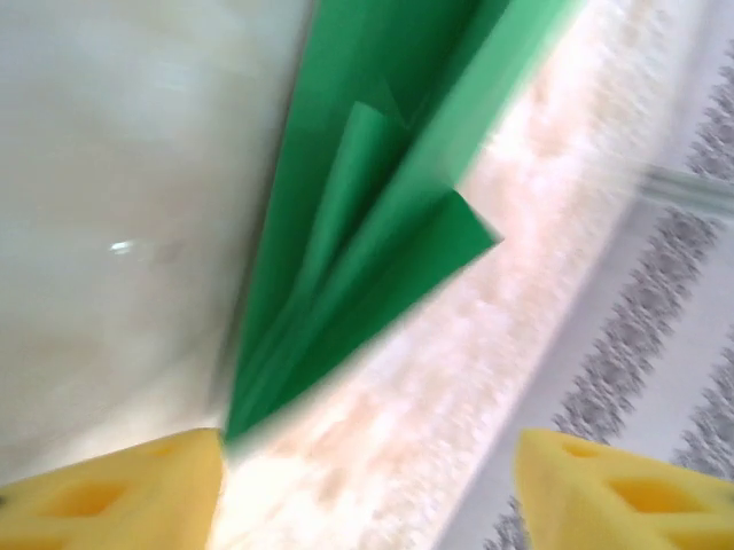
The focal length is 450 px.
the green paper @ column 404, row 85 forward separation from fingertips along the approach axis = 6.4 cm.
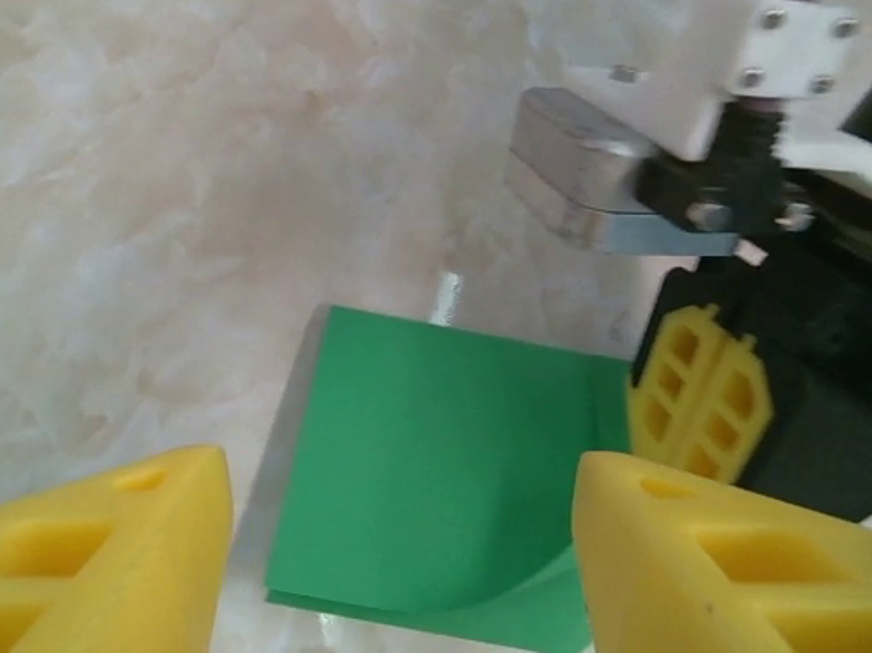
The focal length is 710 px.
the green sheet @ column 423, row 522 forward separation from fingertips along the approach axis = 8.5 cm.
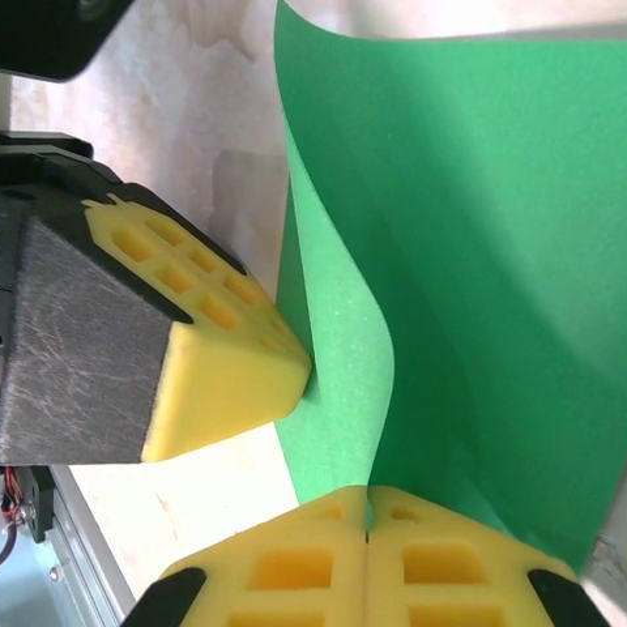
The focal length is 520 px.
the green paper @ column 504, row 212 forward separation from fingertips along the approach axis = 2.0 cm.
